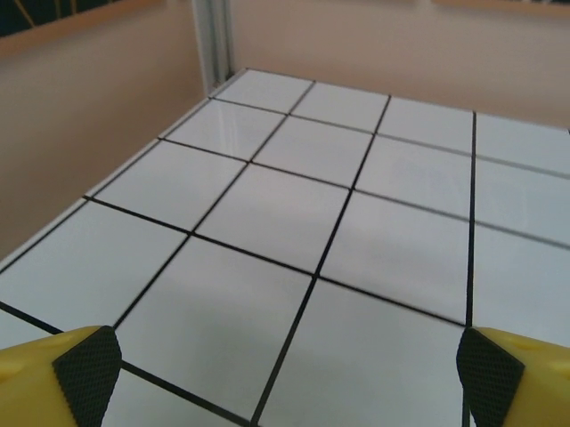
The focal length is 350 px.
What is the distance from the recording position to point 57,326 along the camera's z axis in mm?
211

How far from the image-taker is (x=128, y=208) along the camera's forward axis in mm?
286

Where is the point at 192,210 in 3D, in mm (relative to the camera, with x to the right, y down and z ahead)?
(-74, -4, 287)

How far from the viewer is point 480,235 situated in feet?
0.891

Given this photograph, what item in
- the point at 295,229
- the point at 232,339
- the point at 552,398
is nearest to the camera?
the point at 552,398

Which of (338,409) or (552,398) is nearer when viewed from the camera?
(552,398)

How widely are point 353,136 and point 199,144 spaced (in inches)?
6.30

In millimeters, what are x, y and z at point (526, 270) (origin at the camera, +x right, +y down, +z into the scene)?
(173, 39, 247)

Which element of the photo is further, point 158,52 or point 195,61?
point 195,61

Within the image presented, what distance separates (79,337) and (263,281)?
160 millimetres

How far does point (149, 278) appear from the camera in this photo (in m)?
0.237

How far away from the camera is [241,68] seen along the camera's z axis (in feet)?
1.670

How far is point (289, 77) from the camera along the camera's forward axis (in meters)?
0.475

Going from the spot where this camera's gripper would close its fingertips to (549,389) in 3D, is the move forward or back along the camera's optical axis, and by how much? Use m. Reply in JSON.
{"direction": "back", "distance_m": 0.031}

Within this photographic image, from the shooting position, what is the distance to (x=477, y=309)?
0.737 feet

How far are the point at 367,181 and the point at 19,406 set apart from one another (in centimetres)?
29.1

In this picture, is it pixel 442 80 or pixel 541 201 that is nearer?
pixel 541 201

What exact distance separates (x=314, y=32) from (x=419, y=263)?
335 millimetres

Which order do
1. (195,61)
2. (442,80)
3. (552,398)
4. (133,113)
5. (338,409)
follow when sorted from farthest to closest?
1. (195,61)
2. (442,80)
3. (133,113)
4. (338,409)
5. (552,398)

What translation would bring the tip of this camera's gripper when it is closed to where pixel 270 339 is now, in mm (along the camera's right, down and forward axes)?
(-9, 39, 114)

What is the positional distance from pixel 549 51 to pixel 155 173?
424 millimetres

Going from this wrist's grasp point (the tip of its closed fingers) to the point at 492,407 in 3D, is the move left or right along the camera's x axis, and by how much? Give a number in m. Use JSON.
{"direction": "right", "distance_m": 0.046}

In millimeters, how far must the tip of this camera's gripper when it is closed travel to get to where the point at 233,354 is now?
120

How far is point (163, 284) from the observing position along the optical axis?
0.769ft

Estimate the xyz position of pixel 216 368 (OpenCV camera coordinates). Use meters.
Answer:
(-0.037, 0.085, 0.195)

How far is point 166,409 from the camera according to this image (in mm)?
179

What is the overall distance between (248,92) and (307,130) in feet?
0.375
